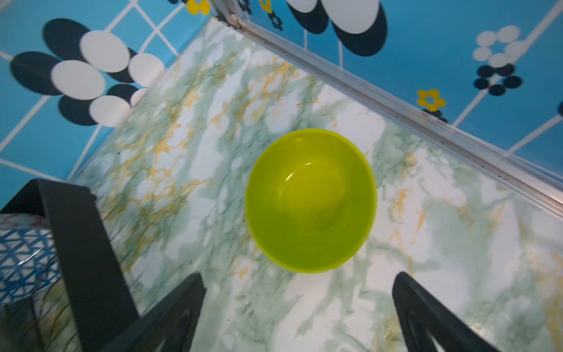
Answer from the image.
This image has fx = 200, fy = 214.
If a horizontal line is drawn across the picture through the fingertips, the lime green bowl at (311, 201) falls above it.
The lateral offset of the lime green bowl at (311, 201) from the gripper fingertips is 1.9cm to the right.
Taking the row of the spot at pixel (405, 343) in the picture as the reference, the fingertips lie above it.
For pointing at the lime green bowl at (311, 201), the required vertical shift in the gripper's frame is down.
